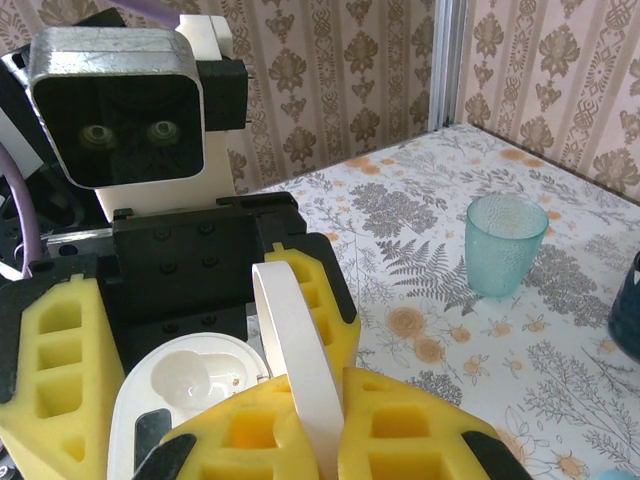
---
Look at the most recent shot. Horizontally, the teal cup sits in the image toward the right.
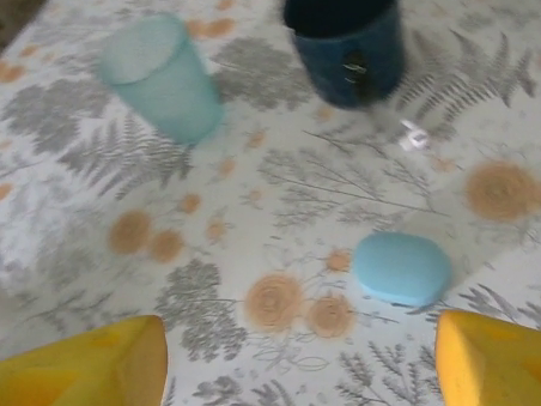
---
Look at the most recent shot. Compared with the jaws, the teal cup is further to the left in the image.
